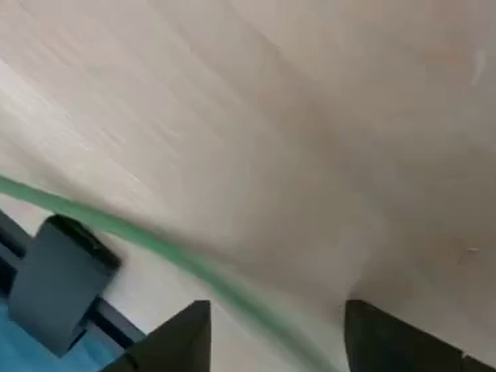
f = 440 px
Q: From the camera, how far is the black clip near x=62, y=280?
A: The black clip near x=62, y=280 sits about 0.128 metres away.
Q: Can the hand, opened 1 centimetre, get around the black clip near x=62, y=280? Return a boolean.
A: false
